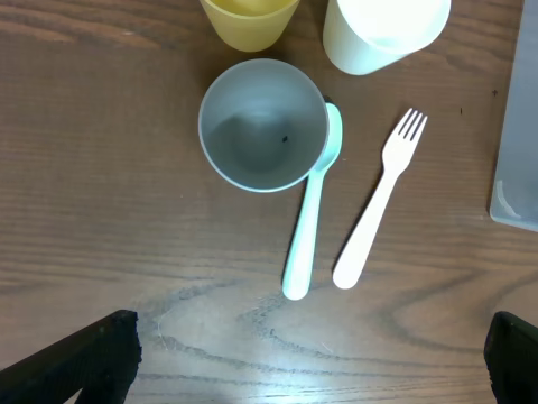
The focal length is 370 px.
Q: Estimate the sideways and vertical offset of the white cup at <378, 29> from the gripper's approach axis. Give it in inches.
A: 2 to the right and 3 up
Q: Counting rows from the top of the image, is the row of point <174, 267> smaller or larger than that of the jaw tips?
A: Smaller
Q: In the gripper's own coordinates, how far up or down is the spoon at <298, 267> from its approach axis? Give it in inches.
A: 4 down
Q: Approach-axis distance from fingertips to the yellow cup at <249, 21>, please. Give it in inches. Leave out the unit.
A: 7
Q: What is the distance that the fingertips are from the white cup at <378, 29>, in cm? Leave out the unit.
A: 19
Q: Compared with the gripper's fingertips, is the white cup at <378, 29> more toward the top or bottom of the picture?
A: Top
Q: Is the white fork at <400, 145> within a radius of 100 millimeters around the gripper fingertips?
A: No
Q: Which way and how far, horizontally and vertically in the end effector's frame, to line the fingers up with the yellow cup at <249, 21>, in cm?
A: 3 to the left and 7 up
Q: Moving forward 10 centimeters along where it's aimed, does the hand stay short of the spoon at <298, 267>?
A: Yes
